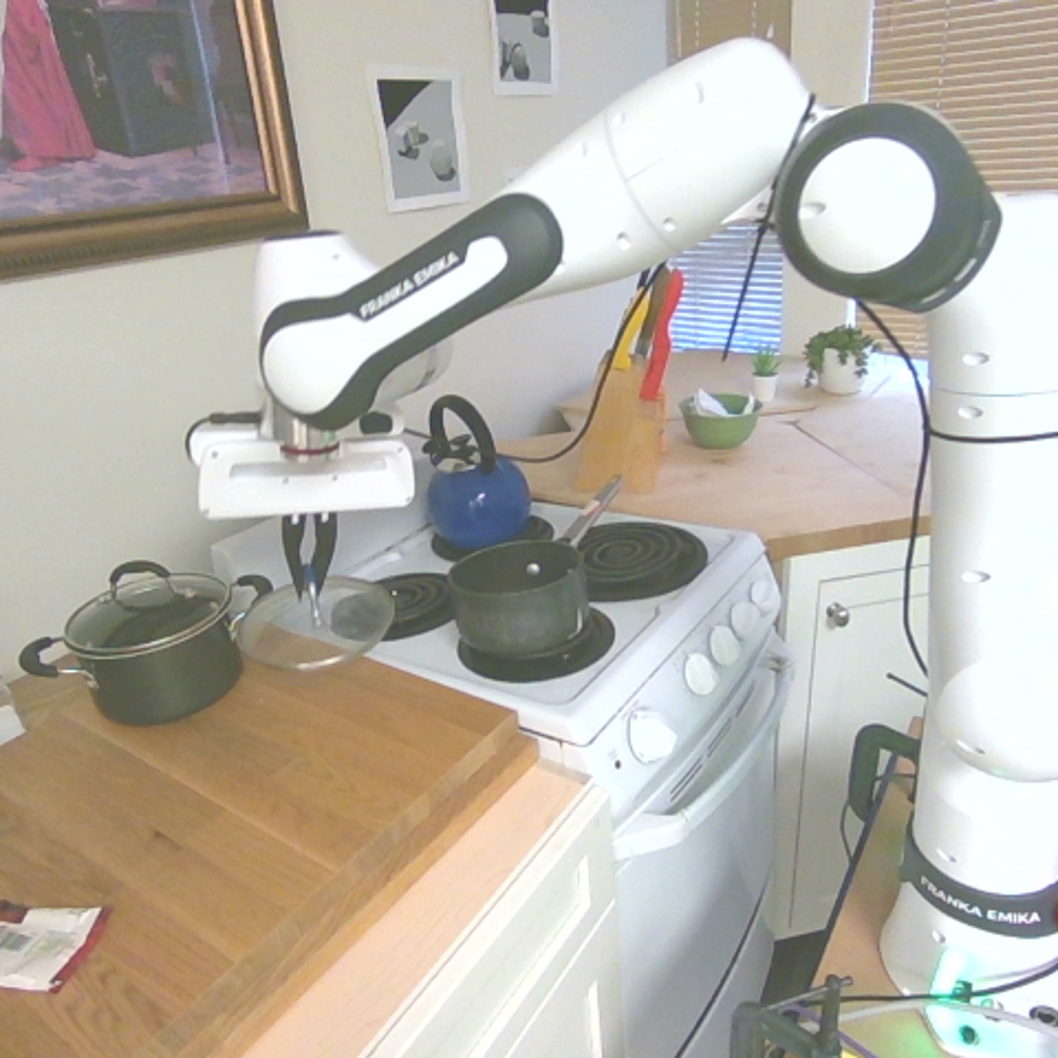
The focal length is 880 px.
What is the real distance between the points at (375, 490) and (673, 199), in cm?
40.9
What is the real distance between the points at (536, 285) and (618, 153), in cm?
9.9
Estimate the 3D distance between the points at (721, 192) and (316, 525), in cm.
48.6
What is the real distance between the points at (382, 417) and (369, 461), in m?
0.053
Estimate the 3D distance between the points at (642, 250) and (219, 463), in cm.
42.4
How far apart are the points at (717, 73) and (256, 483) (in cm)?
51.3
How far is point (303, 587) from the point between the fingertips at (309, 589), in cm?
1.6
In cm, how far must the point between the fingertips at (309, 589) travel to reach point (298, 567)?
3.5
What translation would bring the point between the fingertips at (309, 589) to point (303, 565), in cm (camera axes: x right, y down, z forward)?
0.0, -2.6, -2.6
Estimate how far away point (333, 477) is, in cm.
83.2
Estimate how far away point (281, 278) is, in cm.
72.7
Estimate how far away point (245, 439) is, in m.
0.792
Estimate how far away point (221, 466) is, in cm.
79.4
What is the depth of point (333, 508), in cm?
84.7
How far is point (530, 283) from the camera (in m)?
0.592
